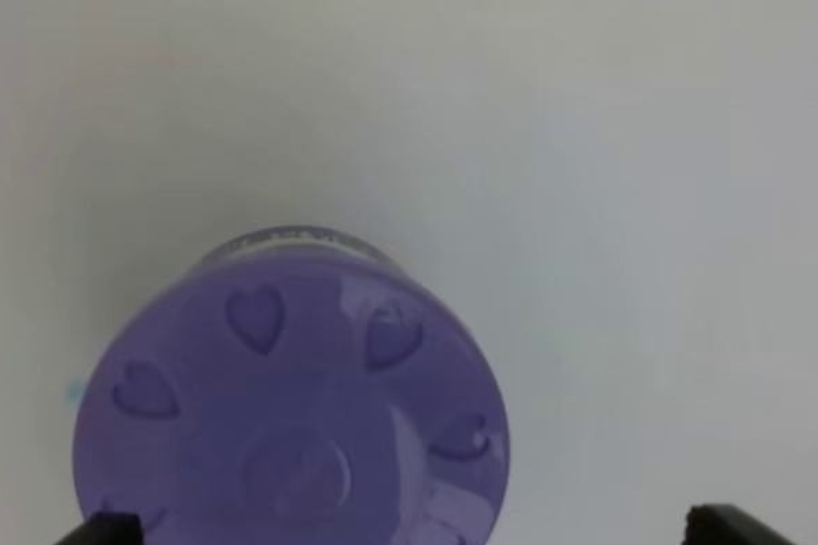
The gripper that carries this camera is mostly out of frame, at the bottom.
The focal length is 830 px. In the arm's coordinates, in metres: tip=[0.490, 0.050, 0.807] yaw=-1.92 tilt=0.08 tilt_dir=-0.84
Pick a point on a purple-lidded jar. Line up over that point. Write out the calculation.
Purple-lidded jar: pixel (293, 461)
Going straight down, the gripper lands at: (401, 492)
Error right in the picture ≈ -0.017 m
Error up in the picture ≈ 0.006 m
Picture right, in the arm's axes = (cos(yaw), sin(yaw)) = (cos(-1.92), sin(-1.92)) = (-0.342, -0.940)
Picture up, in the arm's axes = (-sin(yaw), cos(yaw)) = (0.940, -0.342)
Move = error right * picture right + error up * picture up = -0.017 * (-0.342, -0.940) + 0.006 * (0.940, -0.342) = (0.011, 0.014) m
Goal = tip + move = (0.490, 0.050) + (0.011, 0.014) = (0.501, 0.064) m
Length of the move = sqrt(0.011^2 + 0.014^2) = 0.018 m
Already lined up (within 0.02 m)? 0.018 < 0.02, so yes
